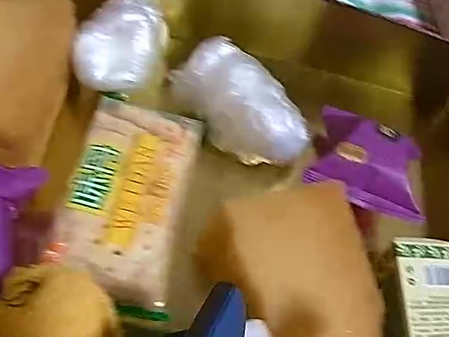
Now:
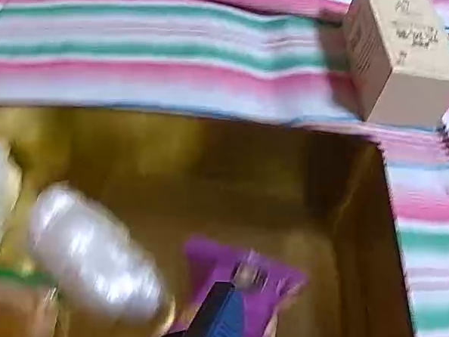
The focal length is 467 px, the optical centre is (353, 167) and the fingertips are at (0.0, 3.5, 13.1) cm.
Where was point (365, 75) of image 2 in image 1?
out of view
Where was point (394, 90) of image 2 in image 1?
out of view
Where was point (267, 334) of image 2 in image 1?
[403, 179]
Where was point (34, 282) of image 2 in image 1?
[178, 117]
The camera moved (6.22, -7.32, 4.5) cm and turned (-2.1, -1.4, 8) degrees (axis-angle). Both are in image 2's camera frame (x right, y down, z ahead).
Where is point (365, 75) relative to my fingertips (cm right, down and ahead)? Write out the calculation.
Same point in image 1: out of view, so can't triangulate
Depth ≈ 29.1 cm
Right of the camera = (x - centre x) × depth / focal length = (365 - 353) × 29.1 / 467 = 0.7 cm
Down from the camera = (y - centre y) × depth / focal length = (75 - 167) × 29.1 / 467 = -5.7 cm
Offset = (right, down, depth) - fingertips = (0.7, -5.7, 29.1) - (0.0, 3.5, 13.1) = (0.7, -9.2, 16.0) cm
Between the fingers? no
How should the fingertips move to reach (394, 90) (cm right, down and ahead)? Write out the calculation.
Same point in image 1: out of view, so can't triangulate
Depth ≈ 26.9 cm
Right of the camera = (x - centre x) × depth / focal length = (394 - 353) × 26.9 / 467 = 2.4 cm
Down from the camera = (y - centre y) × depth / focal length = (90 - 167) × 26.9 / 467 = -4.4 cm
Offset = (right, down, depth) - fingertips = (2.4, -4.4, 26.9) - (0.0, 3.5, 13.1) = (2.4, -7.9, 13.8) cm
Between the fingers? no
